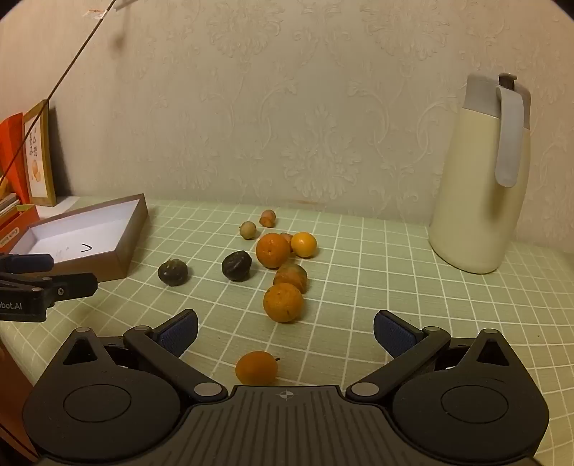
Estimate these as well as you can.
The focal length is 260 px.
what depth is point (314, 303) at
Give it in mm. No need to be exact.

293mm

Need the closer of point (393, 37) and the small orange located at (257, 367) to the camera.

the small orange located at (257, 367)

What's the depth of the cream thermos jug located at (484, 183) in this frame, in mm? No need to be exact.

252mm

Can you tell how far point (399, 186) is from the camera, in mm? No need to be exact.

429mm

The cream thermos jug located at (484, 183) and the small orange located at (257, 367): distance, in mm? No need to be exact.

319mm

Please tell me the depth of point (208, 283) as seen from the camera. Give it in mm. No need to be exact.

323mm

